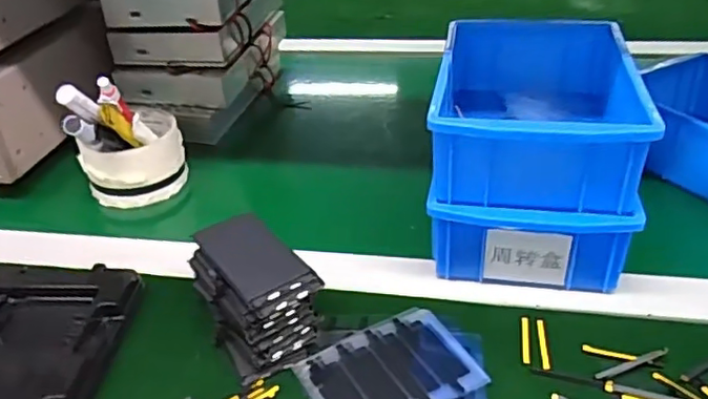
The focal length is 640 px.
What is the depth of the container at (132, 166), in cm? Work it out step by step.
Edges: (88, 180), (184, 140)
True size ≈ 9.3 cm
Size in pixels = √((184 − 88)² + (180 − 140)²) = 104 px
Distance from the camera = focal length × true size / size in pixels = 640 × 9.3 / 104 = 57.2 cm
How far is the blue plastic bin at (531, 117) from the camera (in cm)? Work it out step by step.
Edges: (427, 124), (665, 124)
True size ≈ 17.2 cm
Size in pixels = 665 − 427 = 238 px
Distance from the camera = focal length × true size / size in pixels = 640 × 17.2 / 238 = 46.3 cm
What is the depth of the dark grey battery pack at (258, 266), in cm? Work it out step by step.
Edges: (194, 235), (322, 285)
True size ≈ 8.5 cm
Size in pixels = √((322 − 194)² + (285 − 235)²) = 137 px
Distance from the camera = focal length × true size / size in pixels = 640 × 8.5 / 137 = 39.7 cm
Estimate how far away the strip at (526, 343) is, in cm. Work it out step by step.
Edges: (525, 316), (526, 364)
True size ≈ 3.0 cm
Size in pixels = √((526 − 525)² + (364 − 316)²) = 48 px
Distance from the camera = focal length × true size / size in pixels = 640 × 3.0 / 48 = 40.0 cm
